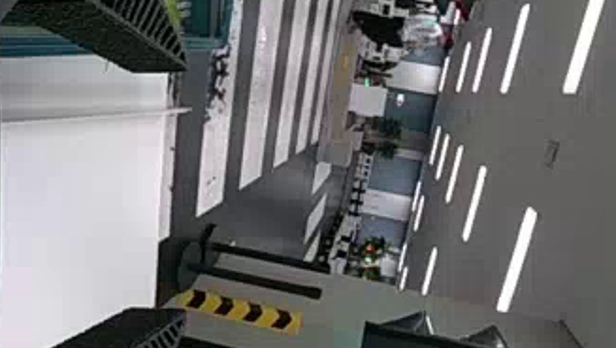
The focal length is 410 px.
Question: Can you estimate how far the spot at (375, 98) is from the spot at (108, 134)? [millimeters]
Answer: roughly 8533 millimeters

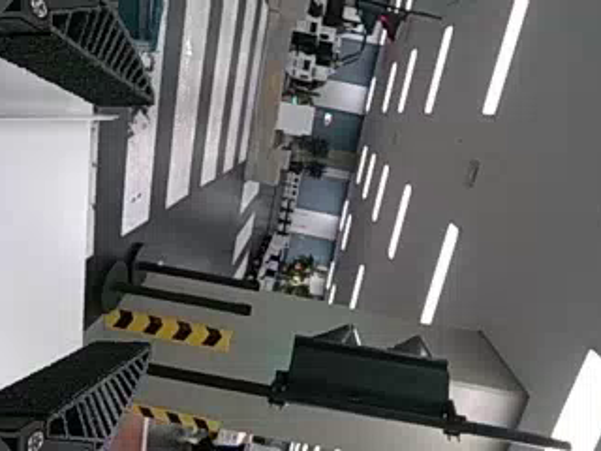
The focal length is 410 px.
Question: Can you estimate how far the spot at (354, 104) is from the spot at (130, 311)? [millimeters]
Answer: roughly 13317 millimeters

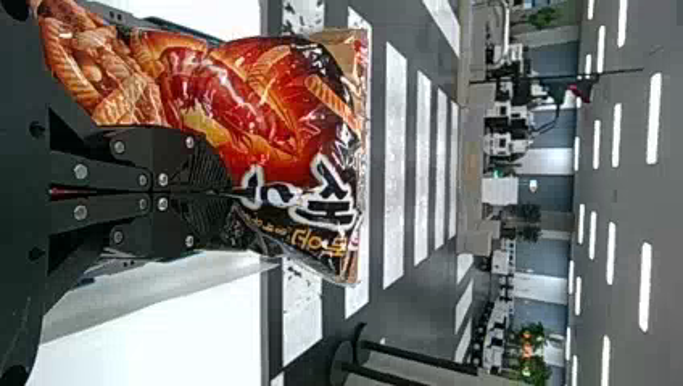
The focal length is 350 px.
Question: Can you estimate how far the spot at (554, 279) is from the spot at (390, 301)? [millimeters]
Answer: roughly 12469 millimeters

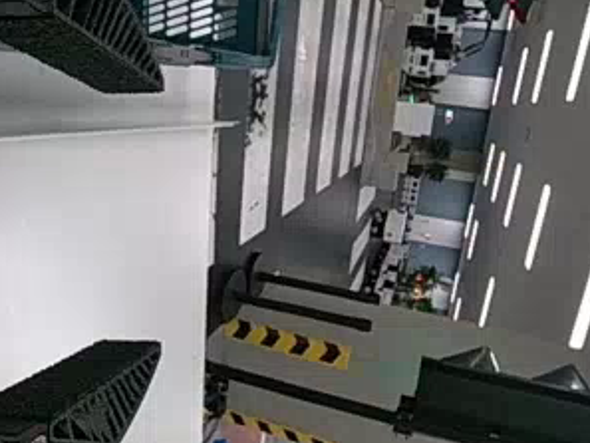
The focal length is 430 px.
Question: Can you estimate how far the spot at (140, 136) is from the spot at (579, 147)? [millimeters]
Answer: roughly 5604 millimeters

